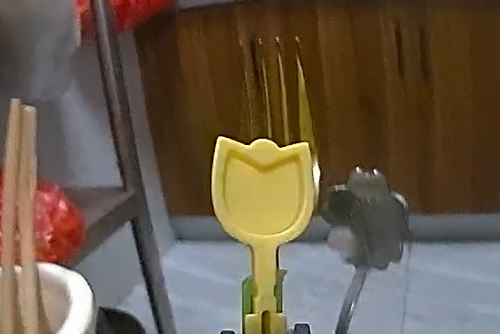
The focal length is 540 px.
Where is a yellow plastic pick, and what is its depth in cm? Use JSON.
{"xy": [264, 184], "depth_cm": 13.0}
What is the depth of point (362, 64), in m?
1.410
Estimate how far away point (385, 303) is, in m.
1.314
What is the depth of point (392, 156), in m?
1.488
